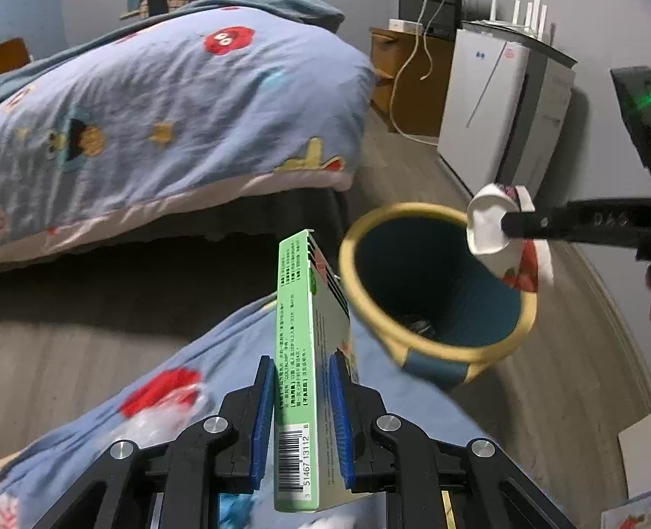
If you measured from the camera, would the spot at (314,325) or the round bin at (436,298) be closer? spot at (314,325)
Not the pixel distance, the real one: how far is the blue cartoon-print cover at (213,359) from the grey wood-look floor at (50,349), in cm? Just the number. 57.6
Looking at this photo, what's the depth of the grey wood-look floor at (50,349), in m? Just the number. 0.496
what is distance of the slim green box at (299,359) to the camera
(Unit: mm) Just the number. 115
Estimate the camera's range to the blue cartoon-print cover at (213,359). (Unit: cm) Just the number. 28.5
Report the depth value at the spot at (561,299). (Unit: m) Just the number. 0.685
